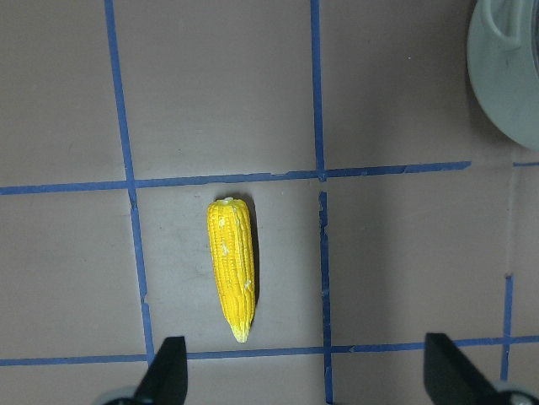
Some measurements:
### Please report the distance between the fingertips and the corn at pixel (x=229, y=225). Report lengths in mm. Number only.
298

